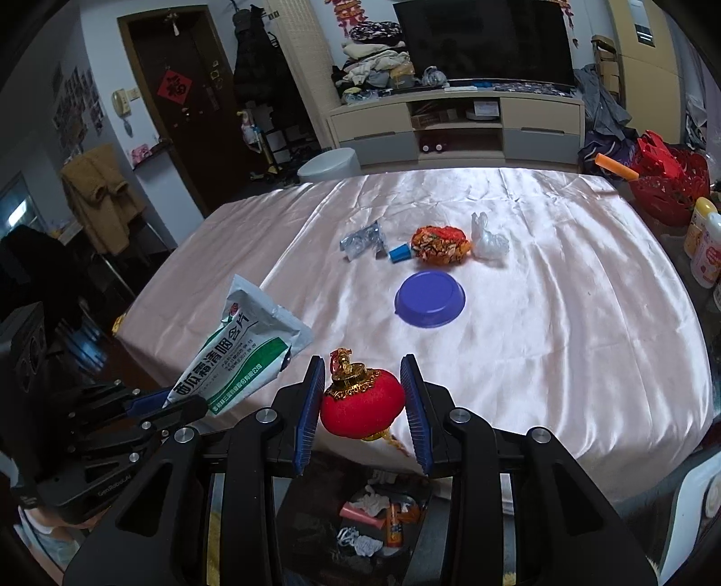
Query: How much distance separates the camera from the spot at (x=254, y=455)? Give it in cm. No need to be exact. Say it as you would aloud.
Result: six centimetres
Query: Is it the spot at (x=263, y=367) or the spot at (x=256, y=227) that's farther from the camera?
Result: the spot at (x=256, y=227)
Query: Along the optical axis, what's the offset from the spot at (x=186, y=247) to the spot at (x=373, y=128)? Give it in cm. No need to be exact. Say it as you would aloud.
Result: seventy-seven centimetres
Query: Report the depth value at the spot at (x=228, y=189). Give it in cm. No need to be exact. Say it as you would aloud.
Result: two hundred fifteen centimetres
